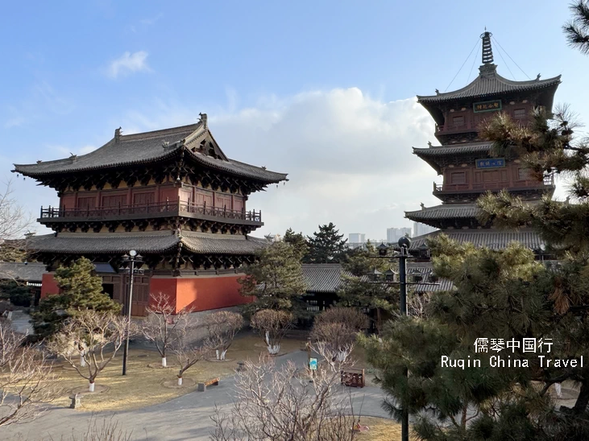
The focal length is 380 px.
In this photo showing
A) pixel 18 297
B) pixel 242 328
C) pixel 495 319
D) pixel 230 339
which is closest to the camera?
pixel 495 319

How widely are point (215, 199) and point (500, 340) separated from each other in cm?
2154

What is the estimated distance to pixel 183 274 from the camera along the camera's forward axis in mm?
20665

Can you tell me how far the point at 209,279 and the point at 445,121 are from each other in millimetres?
17609

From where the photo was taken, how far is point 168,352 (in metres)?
18.9

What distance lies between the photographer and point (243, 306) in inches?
864

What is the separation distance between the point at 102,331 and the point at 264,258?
8930 millimetres

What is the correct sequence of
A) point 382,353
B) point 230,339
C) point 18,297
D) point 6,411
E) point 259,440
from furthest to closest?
point 18,297
point 230,339
point 6,411
point 382,353
point 259,440

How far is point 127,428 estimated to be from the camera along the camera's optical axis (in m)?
10.1

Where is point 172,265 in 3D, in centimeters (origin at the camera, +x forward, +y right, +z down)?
(2049, -664, 242)

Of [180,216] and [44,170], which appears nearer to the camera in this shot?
[180,216]

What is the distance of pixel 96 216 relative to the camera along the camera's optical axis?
23.4m

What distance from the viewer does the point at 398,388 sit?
6.55m

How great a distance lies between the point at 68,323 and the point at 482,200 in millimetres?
16704

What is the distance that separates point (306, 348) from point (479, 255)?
15415 mm

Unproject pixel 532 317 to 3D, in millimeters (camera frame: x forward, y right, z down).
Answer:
(3990, 2495, 1021)

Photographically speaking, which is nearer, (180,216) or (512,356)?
(512,356)

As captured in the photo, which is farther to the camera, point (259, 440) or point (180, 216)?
point (180, 216)

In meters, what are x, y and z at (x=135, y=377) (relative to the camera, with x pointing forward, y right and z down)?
(15.08, -6.33, 6.25)

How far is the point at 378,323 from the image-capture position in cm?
1934

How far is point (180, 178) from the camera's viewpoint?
21.5m

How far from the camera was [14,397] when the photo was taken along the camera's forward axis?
1247 centimetres

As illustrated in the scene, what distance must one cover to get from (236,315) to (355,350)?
6.28m
